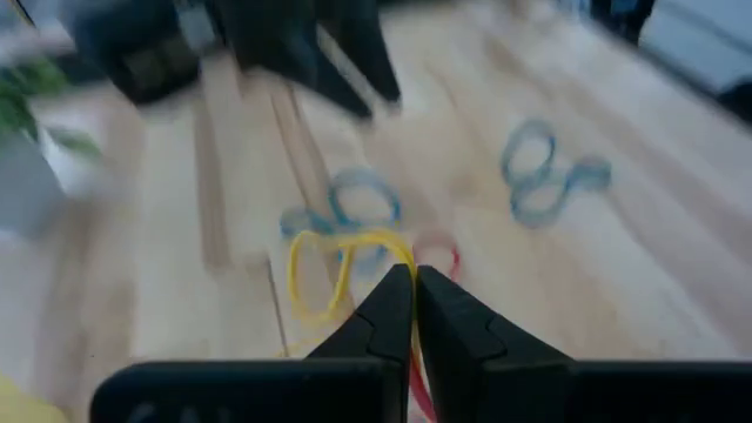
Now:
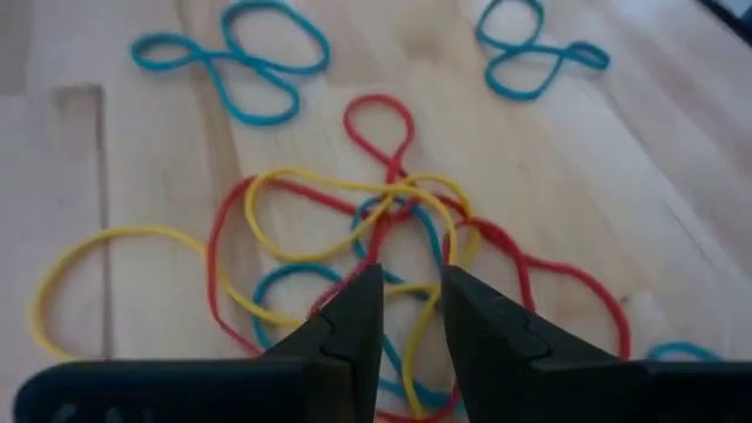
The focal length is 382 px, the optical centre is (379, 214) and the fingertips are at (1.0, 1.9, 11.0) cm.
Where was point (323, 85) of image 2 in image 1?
[397, 230]
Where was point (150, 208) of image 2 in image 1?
[307, 331]
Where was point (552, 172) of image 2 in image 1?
[567, 277]
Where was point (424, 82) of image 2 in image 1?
[465, 217]
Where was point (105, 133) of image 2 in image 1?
[276, 289]
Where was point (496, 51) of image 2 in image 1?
[518, 181]
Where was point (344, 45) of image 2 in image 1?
[407, 197]
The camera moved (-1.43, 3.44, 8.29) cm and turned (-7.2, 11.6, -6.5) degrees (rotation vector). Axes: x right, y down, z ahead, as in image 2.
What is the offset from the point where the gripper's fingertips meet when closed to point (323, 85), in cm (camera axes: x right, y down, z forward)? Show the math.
In image 1: (397, 230)
Lens distortion: small
With the camera's turn undone = (397, 230) rotated by (7.2, -11.6, 6.5) degrees = (320, 179)
Disparity in y = 179 - 85 = 94 px
Pixels from centre = 179 - 214 = -35 px
Depth = (focal length * move down - pixels from centre * move ahead) / disparity = (382 * 3.44 - (-35) * 8.29) / 94 = (1314.08 - (-290.15)) / 94 = 1604.23 / 94 = 17.1 cm
Right of the camera = (x - centre x) * depth / focal length = (323 - 379) * 17.1 / 382 = -2.5 cm
Down from the camera = (y - centre y) * depth / focal length = (85 - 214) * 17.1 / 382 = -5.8 cm
Offset = (right, down, depth) - fingertips = (-2.5, -5.8, 17.1) - (1.0, 1.9, 11.0) = (-3.5, -7.7, 6.1) cm
Would the fingertips close on that exact spot? no
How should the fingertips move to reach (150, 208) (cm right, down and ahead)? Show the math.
In image 1: (307, 331)
Lens distortion: small
With the camera's turn undone = (307, 331) rotated by (7.2, -11.6, 6.5) degrees = (215, 272)
Disparity in x = 215 - 150 = 65 px
Pixels from centre = 215 - 379 = -164 px
Depth = (focal length * move right - pixels from centre * move ahead) / disparity = (382 * (-1.43) - (-164) * 8.29) / 65 = (-546.26 - (-1359.56)) / 65 = 813.3 / 65 = 12.5 cm
Right of the camera = (x - centre x) * depth / focal length = (150 - 379) * 12.5 / 382 = -7.5 cm
Down from the camera = (y - centre y) * depth / focal length = (208 - 214) * 12.5 / 382 = -0.2 cm
Offset = (right, down, depth) - fingertips = (-7.5, -0.2, 12.5) - (1.0, 1.9, 11.0) = (-8.5, -2.1, 1.5) cm
Would the fingertips close on that exact spot? no
